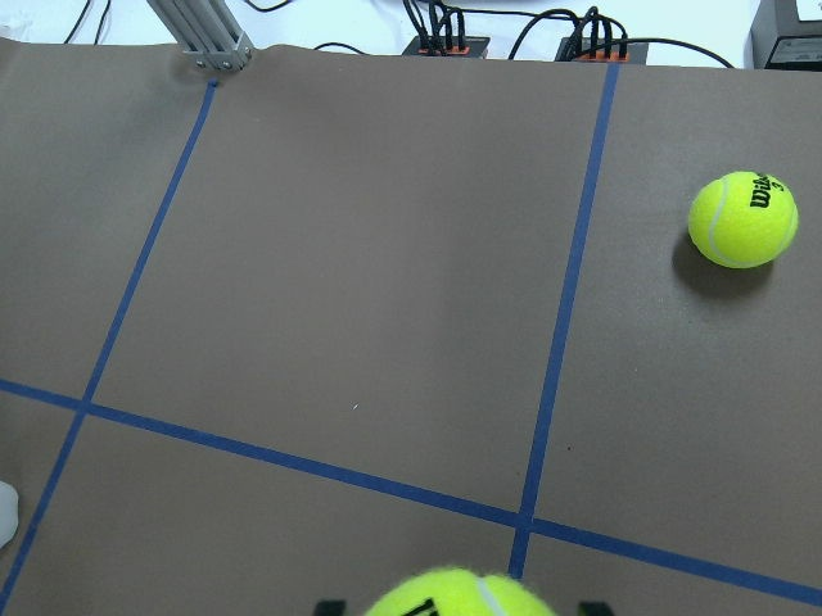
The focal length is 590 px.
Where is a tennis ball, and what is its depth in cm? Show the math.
Location: (743, 221)
Endpoints: (743, 171), (743, 267)
Size in pixels = 267 - 171 = 96 px
Physical size: about 6.6 cm
Distance from the camera = focal length * physical size / size in pixels = 590 * 6.6 / 96 = 40.6 cm
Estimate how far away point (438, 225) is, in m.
0.514
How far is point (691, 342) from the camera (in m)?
0.434
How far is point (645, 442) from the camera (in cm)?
41.7
